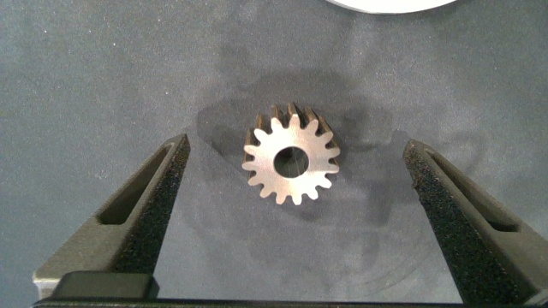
[INFO] depth of the point at (362, 176): 6.0 inches
[INFO] depth of the point at (38, 113): 5.2 inches
[INFO] depth of the point at (385, 204): 6.3 inches
[INFO] depth of the point at (145, 281): 2.4 inches
[INFO] depth of the point at (324, 56): 5.0 inches
